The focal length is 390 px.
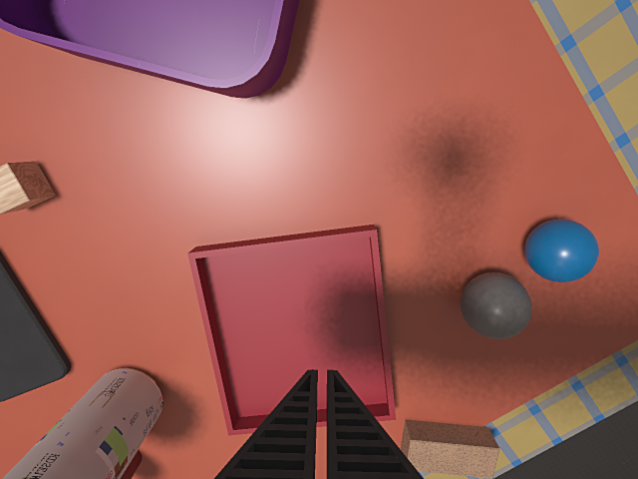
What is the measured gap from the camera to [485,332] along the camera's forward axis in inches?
9.56

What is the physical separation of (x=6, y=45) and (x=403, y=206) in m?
0.27

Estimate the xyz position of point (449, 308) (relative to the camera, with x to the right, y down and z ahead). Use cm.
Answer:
(9.3, 5.0, 27.8)

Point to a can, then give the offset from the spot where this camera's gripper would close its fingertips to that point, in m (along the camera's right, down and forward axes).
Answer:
(97, 431), offset (-0.135, 0.050, 0.058)

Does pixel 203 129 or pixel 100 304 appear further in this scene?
pixel 100 304

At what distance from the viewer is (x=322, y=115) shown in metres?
0.25

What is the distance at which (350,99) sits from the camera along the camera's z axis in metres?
0.25

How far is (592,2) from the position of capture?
0.23 m

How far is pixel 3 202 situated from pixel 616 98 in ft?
1.27

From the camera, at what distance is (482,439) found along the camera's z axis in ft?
0.94

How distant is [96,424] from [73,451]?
2.1 centimetres

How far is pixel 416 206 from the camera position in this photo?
261 mm

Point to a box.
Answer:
[450, 448]

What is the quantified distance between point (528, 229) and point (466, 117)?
0.09 metres

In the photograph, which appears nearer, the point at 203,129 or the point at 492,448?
the point at 203,129

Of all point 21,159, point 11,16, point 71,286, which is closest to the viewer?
point 11,16

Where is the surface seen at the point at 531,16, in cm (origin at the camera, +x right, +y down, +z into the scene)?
(12.7, -13.3, 23.1)

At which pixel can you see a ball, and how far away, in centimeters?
(495, 305), 23.4 centimeters

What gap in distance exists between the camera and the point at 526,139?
0.815 ft

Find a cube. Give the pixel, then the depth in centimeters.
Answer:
(22, 186), 24.2 centimeters

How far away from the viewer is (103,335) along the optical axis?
0.29 meters

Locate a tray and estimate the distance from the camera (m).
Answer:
(294,319), 0.281 m
